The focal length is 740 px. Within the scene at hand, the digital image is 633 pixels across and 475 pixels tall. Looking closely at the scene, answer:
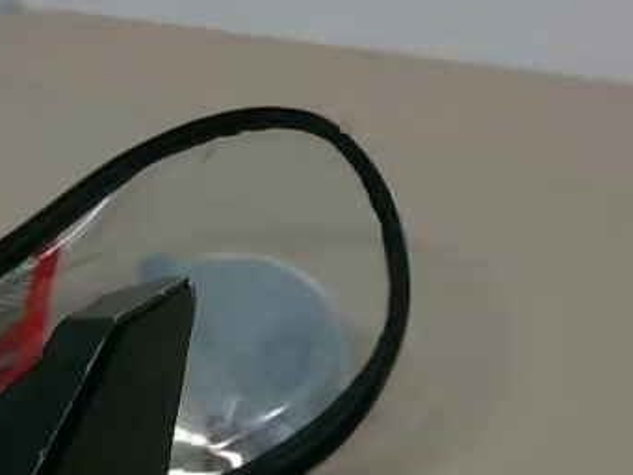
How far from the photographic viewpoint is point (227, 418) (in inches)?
10.27

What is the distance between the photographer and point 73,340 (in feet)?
0.241

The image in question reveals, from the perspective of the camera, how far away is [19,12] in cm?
82.6

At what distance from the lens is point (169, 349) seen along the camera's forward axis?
9.1cm

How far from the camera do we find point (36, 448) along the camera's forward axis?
0.198 feet

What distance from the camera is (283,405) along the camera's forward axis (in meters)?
0.261

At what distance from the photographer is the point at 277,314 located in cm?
28.0

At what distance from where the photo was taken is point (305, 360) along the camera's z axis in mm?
269

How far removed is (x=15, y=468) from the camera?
0.194 feet
